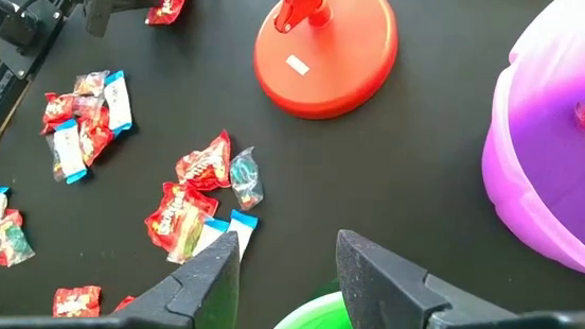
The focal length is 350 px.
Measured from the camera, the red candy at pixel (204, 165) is 38.5 cm away.
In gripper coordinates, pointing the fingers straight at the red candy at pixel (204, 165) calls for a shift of 7.5 cm to the left and 5.7 cm down.
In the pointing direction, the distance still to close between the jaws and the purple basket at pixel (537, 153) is 17.5 cm.
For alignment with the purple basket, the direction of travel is right.
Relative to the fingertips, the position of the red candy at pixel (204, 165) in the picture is higher.
